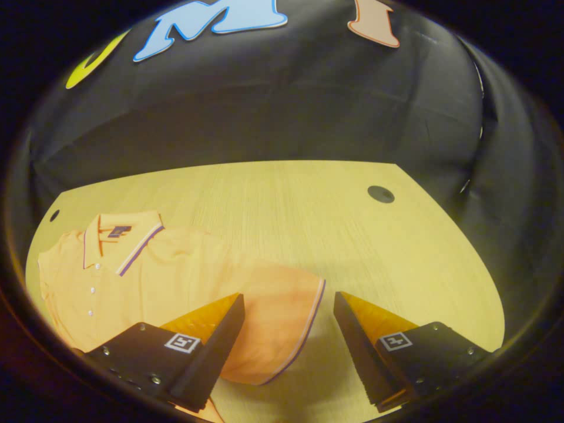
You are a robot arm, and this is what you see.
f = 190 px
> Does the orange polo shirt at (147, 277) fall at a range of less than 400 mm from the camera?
yes
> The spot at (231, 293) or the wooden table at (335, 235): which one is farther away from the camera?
the wooden table at (335, 235)
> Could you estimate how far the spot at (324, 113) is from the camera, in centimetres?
33.9 cm
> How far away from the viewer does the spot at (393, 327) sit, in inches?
3.0 in
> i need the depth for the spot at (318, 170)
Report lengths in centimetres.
35.9 cm
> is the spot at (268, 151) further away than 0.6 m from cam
no
